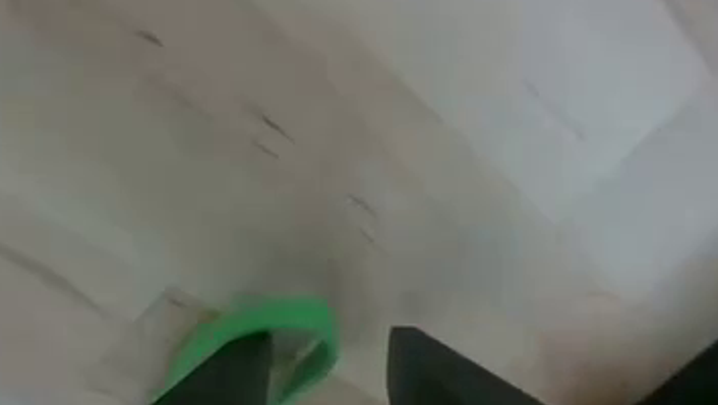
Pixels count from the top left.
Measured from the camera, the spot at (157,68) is 8.2 centimeters away.
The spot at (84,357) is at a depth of 9.8 centimeters.
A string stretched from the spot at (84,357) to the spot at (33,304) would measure 1.3 centimeters.
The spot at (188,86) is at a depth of 8.4 centimeters.
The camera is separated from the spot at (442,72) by 9.5 centimeters.
